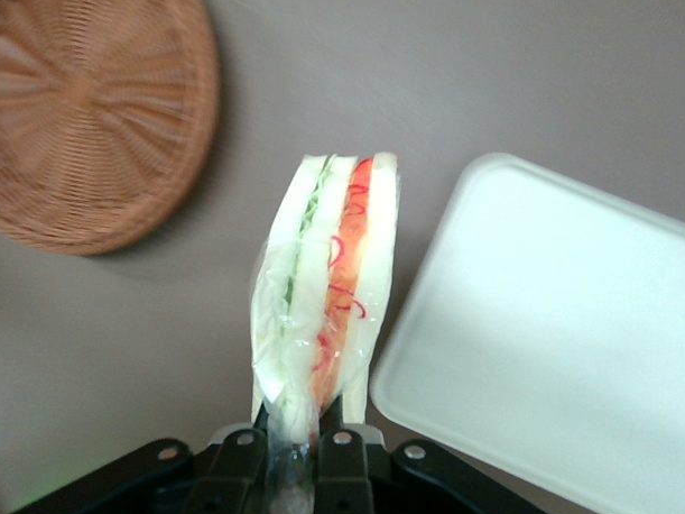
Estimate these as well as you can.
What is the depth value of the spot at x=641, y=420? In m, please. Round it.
By my estimate, the spot at x=641, y=420 is 0.39 metres from the camera.
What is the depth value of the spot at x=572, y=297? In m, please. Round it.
By my estimate, the spot at x=572, y=297 is 0.39 metres from the camera.
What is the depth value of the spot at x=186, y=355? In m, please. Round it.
By my estimate, the spot at x=186, y=355 is 0.45 metres from the camera.
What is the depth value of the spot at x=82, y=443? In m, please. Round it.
By my estimate, the spot at x=82, y=443 is 0.49 metres from the camera.
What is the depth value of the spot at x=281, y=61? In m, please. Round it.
By my estimate, the spot at x=281, y=61 is 0.39 metres from the camera.
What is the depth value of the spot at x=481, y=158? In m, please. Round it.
By my estimate, the spot at x=481, y=158 is 0.38 metres from the camera.
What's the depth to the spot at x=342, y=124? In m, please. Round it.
From the lens, the spot at x=342, y=124 is about 0.39 metres away.
